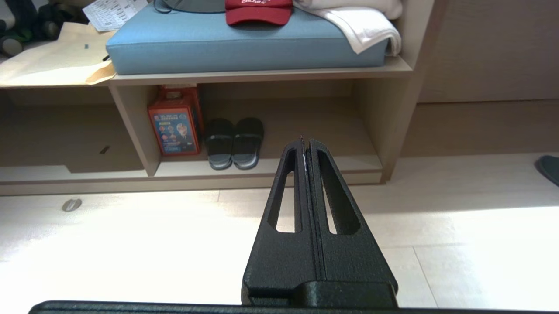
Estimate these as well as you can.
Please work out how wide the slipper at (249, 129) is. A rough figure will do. 100 millimeters
